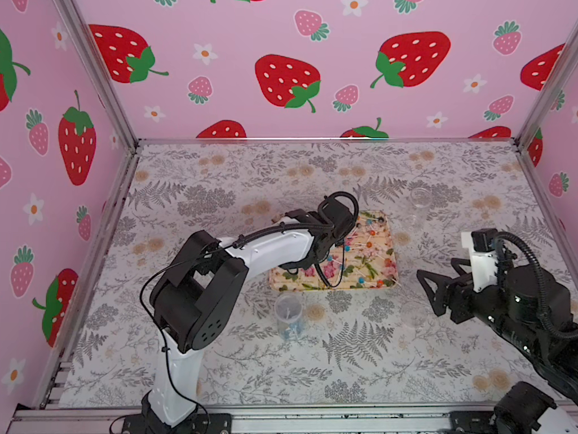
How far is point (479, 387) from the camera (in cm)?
81.0
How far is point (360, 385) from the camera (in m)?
0.812
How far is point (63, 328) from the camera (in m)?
0.928
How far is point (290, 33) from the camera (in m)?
1.005
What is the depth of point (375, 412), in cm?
79.0
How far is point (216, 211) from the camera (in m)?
1.082
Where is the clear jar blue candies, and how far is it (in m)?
(290, 320), 0.791 m
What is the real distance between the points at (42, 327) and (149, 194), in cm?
39.1
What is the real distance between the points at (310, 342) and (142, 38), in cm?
81.8
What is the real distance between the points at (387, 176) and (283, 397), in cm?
62.5
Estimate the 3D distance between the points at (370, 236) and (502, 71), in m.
0.568
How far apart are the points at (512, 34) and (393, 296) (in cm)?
70.0
